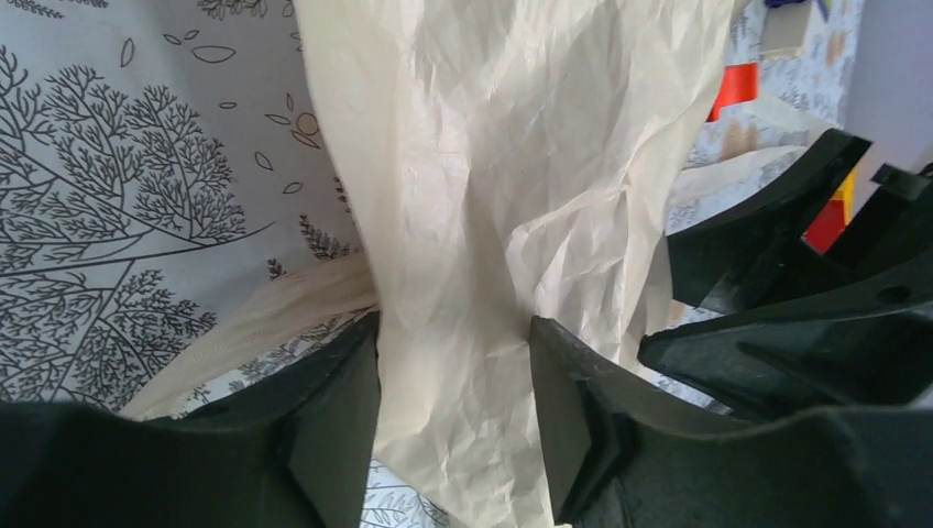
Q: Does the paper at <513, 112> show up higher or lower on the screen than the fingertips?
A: higher
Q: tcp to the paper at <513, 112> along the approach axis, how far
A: approx. 38 mm
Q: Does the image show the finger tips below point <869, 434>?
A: no
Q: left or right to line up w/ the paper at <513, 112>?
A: right
